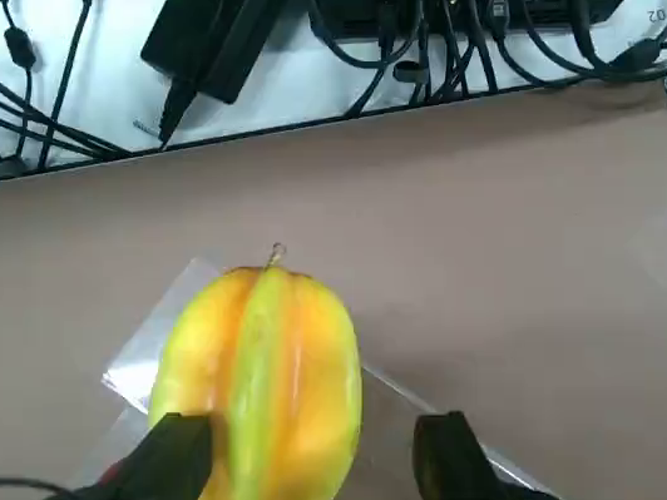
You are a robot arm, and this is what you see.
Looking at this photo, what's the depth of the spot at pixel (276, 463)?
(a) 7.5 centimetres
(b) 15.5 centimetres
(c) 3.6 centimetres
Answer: (b) 15.5 centimetres
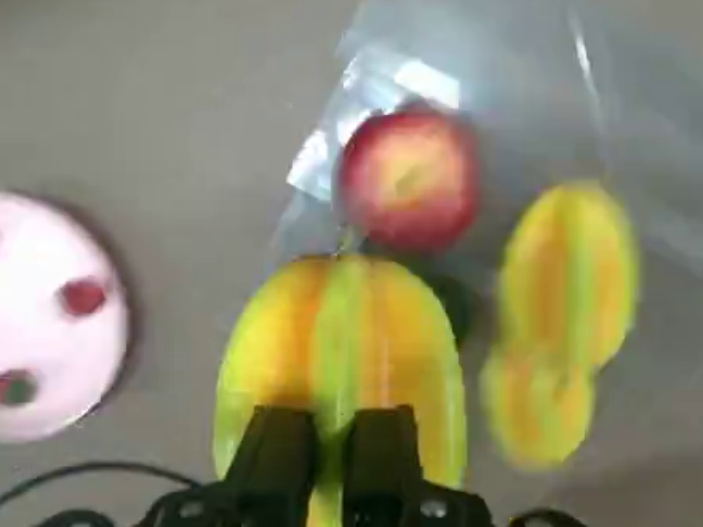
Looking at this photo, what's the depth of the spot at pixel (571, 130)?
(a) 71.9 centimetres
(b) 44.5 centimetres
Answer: (b) 44.5 centimetres
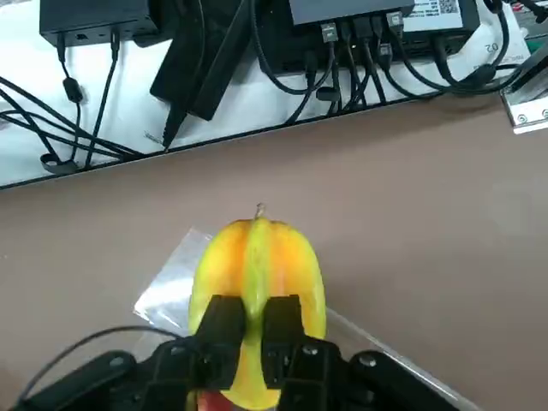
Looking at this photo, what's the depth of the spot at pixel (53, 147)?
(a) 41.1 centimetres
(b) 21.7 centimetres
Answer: (a) 41.1 centimetres
